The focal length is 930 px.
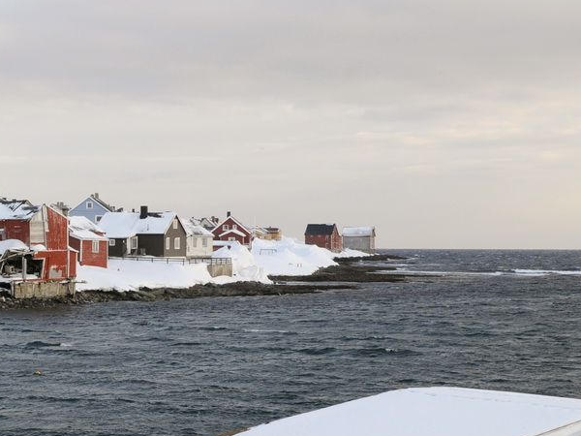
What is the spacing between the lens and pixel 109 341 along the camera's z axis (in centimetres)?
5637

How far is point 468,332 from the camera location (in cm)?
6615

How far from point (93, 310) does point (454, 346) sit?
3267cm

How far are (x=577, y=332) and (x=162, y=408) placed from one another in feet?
132

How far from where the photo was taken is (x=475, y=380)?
44.3 meters

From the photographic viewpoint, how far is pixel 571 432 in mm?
11238

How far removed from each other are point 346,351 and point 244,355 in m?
6.31

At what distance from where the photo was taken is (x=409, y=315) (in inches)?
3168

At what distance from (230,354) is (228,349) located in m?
2.13

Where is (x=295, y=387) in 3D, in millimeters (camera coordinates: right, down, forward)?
(175, 7522, 41383)

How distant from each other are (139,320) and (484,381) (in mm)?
33297

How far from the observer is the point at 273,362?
48.8m

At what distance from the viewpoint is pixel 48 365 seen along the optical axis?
147ft

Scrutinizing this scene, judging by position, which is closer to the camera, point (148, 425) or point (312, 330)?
point (148, 425)

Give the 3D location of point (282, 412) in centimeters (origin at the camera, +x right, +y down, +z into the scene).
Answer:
(-36, 738, 3526)

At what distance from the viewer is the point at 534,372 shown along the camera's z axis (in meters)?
47.3

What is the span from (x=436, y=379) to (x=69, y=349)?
2074 centimetres

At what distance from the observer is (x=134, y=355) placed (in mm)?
50462

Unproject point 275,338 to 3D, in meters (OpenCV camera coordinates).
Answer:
(-1.06, 7.86, 60.45)
